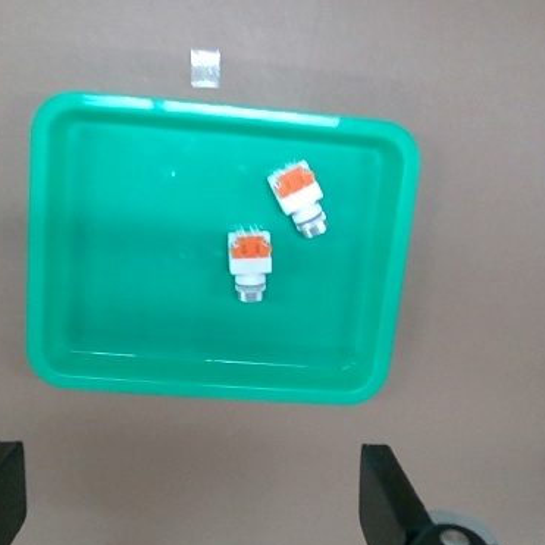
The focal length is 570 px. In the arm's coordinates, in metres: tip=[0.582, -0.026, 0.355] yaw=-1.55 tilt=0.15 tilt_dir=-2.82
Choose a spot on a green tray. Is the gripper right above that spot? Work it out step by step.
Green tray: at (143, 182)
Going straight down, the gripper lands at: (201, 218)
Gap right in the image ≈ -0.051 m
Gap up in the image ≈ 0.033 m
Image right, in the arm's axes = (cos(yaw), sin(yaw)) = (cos(-1.55), sin(-1.55)) = (0.021, -1.000)
Image up, in the arm's axes = (-sin(yaw), cos(yaw)) = (1.000, 0.021)
Move = gap right × image right + gap up × image up = -0.051 × (0.021, -1.000) + 0.033 × (1.000, 0.021) = (0.032, 0.052) m
New position = tip + move = (0.582, -0.026) + (0.032, 0.052) = (0.614, 0.026) m
Length of the move = √(0.032² + 0.052²) = 0.061 m
Lined up (within 0.02 m)? 0.061 ≥ 0.02, so no
